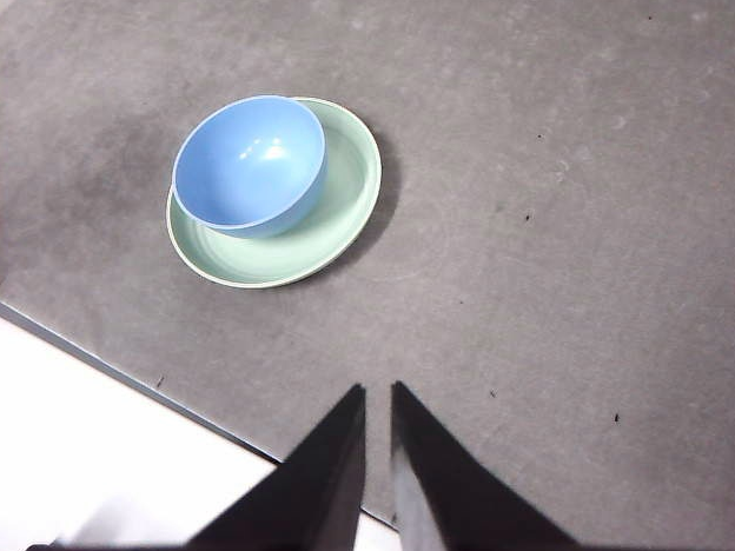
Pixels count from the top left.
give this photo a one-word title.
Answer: dishware
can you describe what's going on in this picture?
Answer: a blue bowl is sitting on a pale green plate, on a grey surface with a few dark specks on it. the two dark fingers of a gripper reach in from the bottom, and there's a bright white area past the edge of the surface at the lower left.
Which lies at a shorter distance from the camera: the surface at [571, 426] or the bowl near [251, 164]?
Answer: The surface at [571, 426]
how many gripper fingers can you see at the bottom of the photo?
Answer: there are two gripper fingers.
